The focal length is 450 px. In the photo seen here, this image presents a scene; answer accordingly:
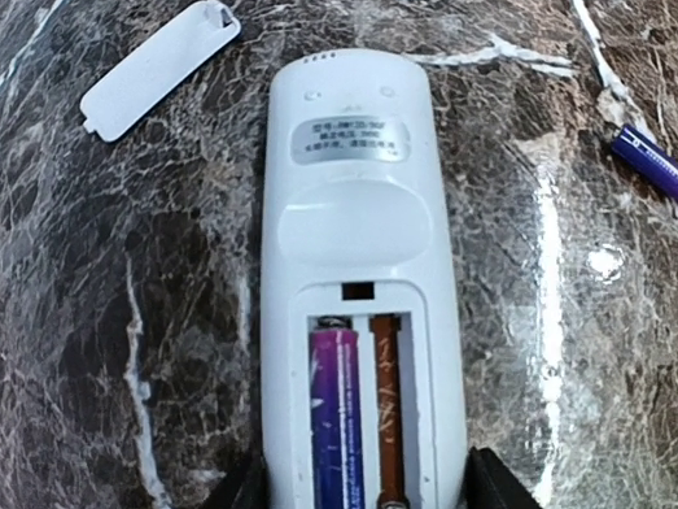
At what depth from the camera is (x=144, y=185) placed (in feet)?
0.410

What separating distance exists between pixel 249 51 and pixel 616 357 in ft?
0.481

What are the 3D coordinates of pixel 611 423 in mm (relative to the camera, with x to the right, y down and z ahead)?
(72, 46, 97)

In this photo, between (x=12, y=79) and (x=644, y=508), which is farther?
(x=12, y=79)

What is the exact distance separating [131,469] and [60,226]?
77mm

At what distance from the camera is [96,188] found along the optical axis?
0.126m

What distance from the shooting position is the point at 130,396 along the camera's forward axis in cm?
10.7

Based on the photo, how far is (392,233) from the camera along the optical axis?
9.5 cm

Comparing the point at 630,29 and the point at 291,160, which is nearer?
the point at 291,160

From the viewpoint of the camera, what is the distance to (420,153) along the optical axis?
102mm

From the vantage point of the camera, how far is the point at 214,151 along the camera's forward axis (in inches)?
4.98

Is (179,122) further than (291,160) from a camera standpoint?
Yes

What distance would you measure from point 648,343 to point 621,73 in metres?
0.095

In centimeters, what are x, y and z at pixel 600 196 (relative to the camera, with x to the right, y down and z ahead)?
(7.7, -1.7, 11.5)

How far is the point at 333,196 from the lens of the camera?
0.321 feet

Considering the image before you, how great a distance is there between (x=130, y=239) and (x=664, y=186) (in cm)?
16.1

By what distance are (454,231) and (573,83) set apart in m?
0.071

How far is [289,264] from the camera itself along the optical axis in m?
0.096

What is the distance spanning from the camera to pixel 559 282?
0.358ft

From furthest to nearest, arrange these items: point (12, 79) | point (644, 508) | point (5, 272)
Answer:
point (12, 79)
point (5, 272)
point (644, 508)

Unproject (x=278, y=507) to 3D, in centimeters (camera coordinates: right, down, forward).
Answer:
(-1.3, 5.3, 8.3)

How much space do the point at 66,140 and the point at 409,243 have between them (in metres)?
0.123

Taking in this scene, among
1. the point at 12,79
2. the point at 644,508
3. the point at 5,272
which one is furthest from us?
the point at 12,79
